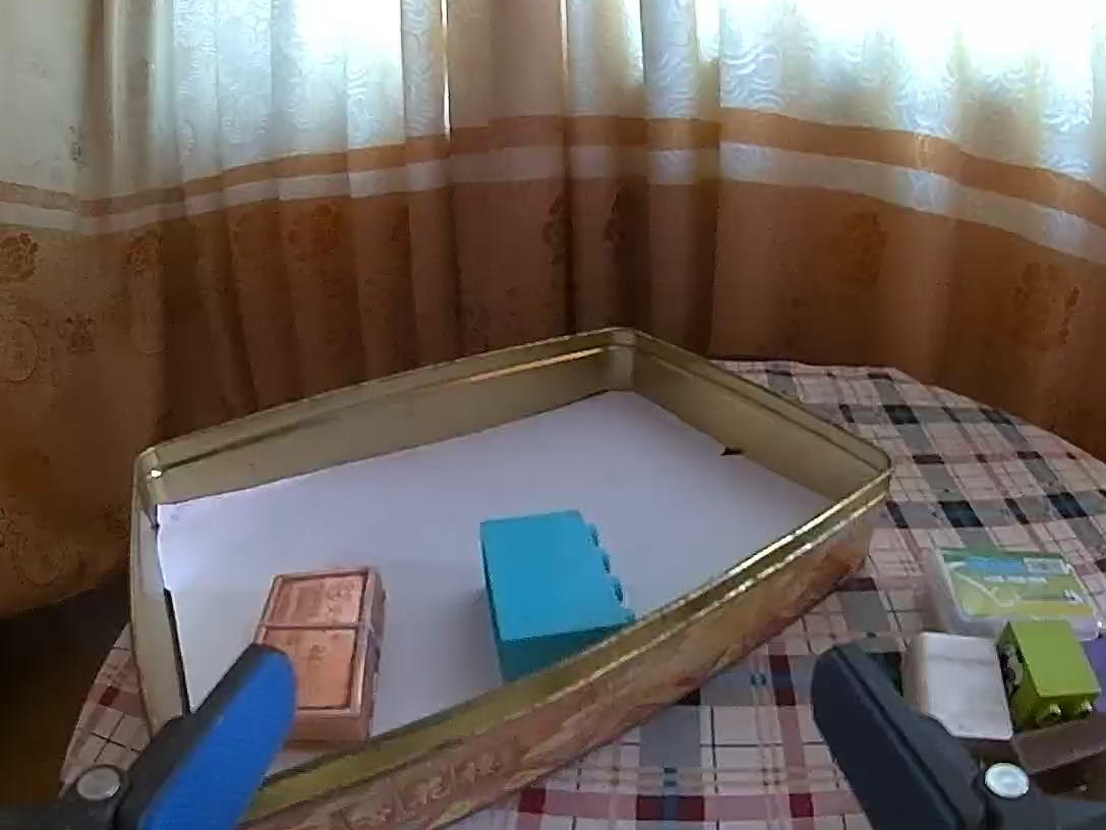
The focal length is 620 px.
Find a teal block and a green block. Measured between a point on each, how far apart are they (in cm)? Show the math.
Teal block: at (549, 586), depth ≈ 19.7 cm
Green block: at (1053, 682), depth ≈ 15.1 cm
Offset across the image ≈ 17.4 cm
Depth offset = 19.7 − 15.1 = 4.6 cm
Total distance = √(offset across the image² + depth offset²) = √(17.4² + 4.6²) = 18.0 cm
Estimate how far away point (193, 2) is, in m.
0.716
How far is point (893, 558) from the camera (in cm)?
26.2
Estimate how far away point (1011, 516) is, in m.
0.277
